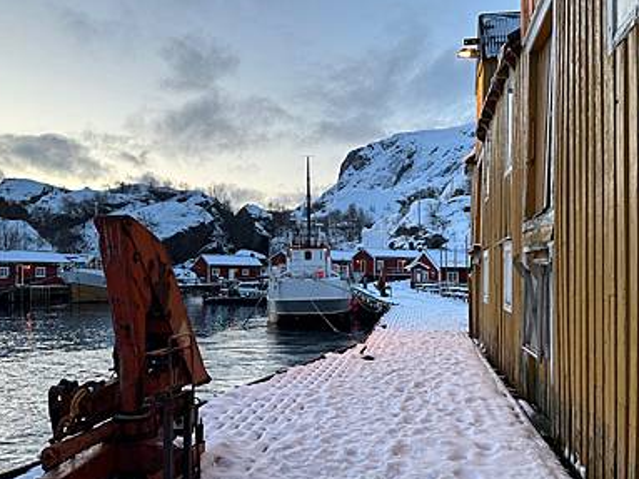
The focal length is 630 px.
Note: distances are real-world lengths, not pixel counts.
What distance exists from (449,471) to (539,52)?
17.1 ft

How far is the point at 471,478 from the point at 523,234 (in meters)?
3.90

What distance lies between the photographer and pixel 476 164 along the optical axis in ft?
51.9

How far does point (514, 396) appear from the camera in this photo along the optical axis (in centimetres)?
804

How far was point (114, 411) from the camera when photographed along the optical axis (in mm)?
4996

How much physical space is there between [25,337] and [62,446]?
2615 cm

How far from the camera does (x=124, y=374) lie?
4883 mm

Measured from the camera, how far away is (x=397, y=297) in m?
40.4

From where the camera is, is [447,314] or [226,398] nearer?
[226,398]

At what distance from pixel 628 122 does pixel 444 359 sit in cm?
880

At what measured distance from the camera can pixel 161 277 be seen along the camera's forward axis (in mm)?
5150

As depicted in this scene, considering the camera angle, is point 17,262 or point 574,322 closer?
point 574,322

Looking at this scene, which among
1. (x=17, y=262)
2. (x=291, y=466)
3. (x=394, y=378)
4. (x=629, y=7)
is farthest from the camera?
(x=17, y=262)

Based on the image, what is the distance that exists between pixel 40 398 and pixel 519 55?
1206 cm

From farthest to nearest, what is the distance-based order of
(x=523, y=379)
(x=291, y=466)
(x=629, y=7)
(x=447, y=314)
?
(x=447, y=314), (x=523, y=379), (x=291, y=466), (x=629, y=7)

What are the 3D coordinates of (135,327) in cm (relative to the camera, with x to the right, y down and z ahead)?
(-141, 69, 483)

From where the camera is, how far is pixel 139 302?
484cm

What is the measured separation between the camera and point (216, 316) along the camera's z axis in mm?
42732

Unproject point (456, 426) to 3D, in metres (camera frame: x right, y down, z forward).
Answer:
(1.47, 2.01, 6.56)

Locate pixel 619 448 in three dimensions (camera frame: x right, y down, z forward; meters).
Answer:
(1.85, 1.28, 3.72)

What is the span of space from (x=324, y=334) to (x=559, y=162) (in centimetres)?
2276

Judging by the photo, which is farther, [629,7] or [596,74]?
[596,74]

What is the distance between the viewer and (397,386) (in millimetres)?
9119
